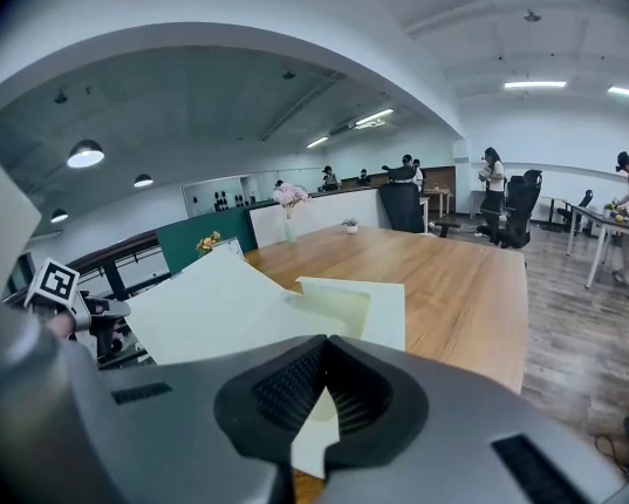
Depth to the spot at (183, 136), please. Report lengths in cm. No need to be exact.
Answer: around 409 cm
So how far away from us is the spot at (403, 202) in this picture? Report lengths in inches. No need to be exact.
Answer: around 53 in
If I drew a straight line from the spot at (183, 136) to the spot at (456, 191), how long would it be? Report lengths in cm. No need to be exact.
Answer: around 788 cm
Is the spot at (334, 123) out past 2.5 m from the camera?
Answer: yes
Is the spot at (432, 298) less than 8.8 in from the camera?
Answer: no
